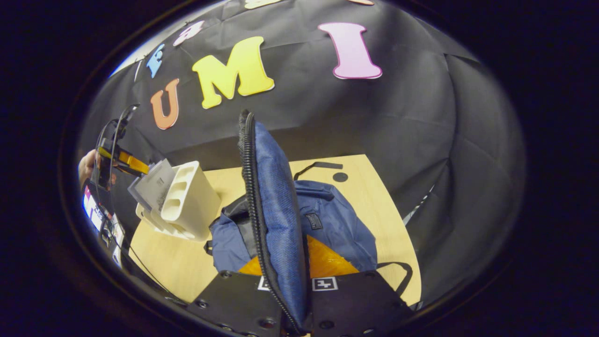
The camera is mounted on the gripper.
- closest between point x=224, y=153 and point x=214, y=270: point x=214, y=270
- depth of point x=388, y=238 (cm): 30
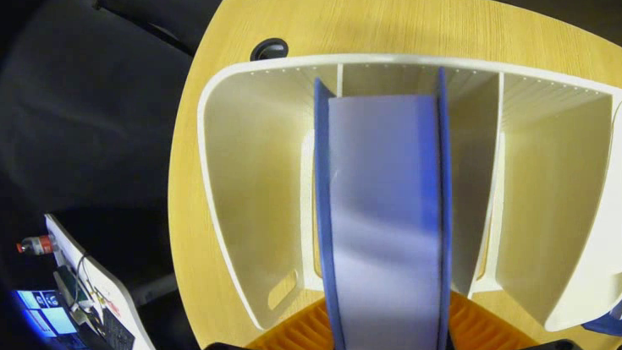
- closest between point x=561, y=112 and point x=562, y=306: point x=562, y=306
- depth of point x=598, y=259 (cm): 10
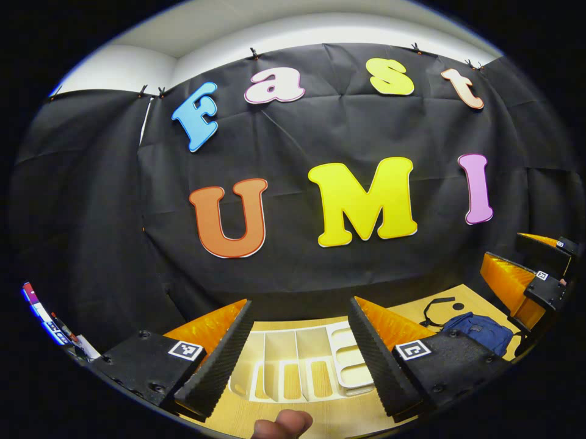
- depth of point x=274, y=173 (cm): 57
